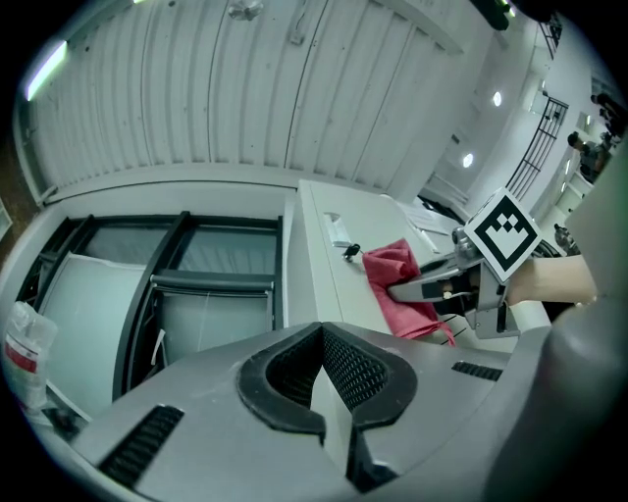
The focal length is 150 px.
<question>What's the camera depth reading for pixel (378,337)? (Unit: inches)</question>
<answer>About 3.2 inches</answer>
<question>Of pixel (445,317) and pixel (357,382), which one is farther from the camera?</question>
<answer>Pixel (445,317)</answer>
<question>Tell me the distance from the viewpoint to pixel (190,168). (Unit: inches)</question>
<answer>About 41.1 inches</answer>
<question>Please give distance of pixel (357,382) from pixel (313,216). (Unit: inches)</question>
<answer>About 11.2 inches</answer>
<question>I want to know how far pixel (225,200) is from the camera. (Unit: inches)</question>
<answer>About 46.0 inches</answer>
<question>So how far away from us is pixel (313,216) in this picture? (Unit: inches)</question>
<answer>About 12.1 inches</answer>
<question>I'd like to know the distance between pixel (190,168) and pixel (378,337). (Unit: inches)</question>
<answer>About 69.4 inches</answer>
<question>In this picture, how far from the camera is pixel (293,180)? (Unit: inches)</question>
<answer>About 49.9 inches</answer>
